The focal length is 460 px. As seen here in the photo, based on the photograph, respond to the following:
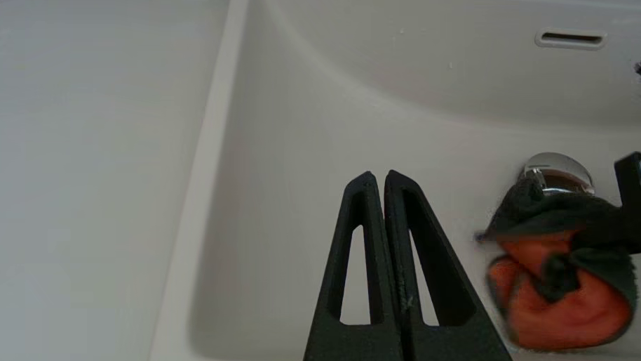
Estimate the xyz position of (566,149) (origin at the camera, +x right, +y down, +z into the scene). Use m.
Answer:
(0.258, -0.033, 0.464)

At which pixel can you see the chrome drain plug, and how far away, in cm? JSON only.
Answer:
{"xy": [560, 169], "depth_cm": 42.9}

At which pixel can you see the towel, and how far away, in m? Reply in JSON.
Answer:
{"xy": [557, 299], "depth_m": 0.311}

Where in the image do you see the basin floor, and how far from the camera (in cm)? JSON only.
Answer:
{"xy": [381, 110], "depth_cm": 47.0}

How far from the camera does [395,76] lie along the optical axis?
1.506 ft

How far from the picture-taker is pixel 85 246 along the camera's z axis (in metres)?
0.304

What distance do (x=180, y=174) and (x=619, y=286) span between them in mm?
317

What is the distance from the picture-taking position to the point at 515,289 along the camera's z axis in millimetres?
341

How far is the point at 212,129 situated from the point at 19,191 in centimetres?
16.1

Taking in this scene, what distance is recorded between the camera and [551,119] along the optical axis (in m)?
0.474

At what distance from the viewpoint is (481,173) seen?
0.443 metres

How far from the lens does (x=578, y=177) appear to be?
16.58 inches

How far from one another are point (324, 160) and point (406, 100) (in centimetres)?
12.3

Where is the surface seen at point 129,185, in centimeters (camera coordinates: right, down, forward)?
(-13.8, 0.4, 33.4)

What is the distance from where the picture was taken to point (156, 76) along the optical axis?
1.327 ft

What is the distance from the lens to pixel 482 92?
0.464 metres

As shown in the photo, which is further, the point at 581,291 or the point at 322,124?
the point at 322,124

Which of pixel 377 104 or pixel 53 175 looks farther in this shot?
pixel 377 104

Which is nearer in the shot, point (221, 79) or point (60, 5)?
point (221, 79)

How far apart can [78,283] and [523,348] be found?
0.314 m
